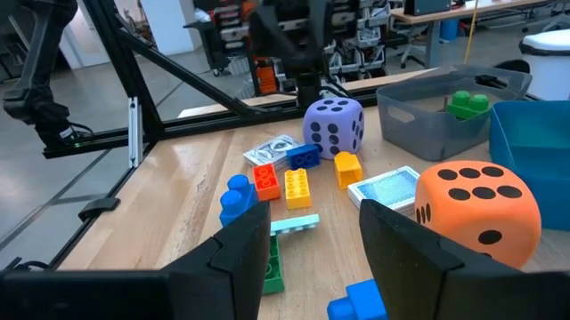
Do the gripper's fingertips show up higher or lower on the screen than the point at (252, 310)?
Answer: In the photo, the gripper's fingertips appear higher than the point at (252, 310).
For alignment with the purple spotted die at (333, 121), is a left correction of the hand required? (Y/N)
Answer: N.
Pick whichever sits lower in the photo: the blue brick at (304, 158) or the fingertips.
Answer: In the photo, the fingertips appear lower than the blue brick at (304, 158).
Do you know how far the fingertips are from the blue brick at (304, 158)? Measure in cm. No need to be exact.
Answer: It's 35 cm.
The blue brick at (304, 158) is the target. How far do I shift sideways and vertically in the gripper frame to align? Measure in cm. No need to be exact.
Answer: Aligning the claw with the blue brick at (304, 158) in the tool frame takes 2 cm to the right and 10 cm down.
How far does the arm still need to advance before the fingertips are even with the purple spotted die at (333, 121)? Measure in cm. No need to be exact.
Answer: 33 cm.
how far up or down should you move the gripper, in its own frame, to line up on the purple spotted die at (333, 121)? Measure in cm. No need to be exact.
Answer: The TCP, moving up or down in gripper coordinates to center on the purple spotted die at (333, 121), needs to go 4 cm down.
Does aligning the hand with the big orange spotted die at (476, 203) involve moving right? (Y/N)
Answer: Y.
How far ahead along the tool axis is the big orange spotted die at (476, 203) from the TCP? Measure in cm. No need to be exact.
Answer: 11 cm or so.
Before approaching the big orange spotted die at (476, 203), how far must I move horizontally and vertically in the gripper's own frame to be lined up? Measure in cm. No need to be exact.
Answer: Move 14 cm to the right and 6 cm down.
